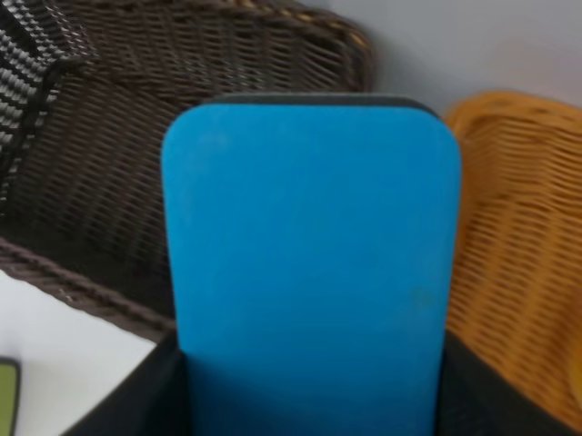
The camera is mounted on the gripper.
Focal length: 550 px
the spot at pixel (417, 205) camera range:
9 centimetres.
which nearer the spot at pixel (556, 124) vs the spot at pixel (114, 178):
The spot at pixel (556, 124).
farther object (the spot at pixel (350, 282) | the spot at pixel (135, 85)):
The spot at pixel (135, 85).
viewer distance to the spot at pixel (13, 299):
40 centimetres.
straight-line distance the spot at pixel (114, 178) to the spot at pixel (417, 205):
36 centimetres.
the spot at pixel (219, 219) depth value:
9 centimetres.
